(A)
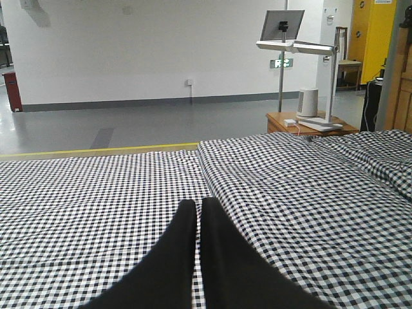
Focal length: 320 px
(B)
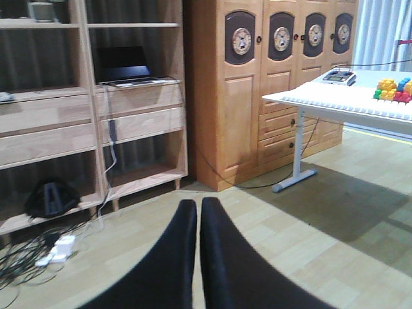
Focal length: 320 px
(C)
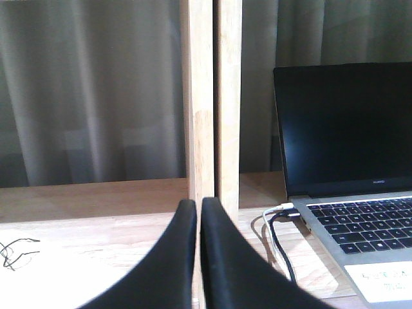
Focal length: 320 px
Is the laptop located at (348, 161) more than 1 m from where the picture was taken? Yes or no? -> No.
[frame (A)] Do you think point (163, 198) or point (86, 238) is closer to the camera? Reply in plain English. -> Point (86, 238).
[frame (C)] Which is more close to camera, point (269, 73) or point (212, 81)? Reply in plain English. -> Point (212, 81), it seems.
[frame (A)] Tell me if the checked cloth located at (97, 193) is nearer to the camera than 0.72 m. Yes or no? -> No.
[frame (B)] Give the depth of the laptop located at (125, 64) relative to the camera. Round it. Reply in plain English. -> 1.94 m, roughly.
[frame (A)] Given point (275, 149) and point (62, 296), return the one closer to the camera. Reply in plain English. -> Point (62, 296).
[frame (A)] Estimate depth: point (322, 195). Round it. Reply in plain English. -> Approximately 0.91 m.
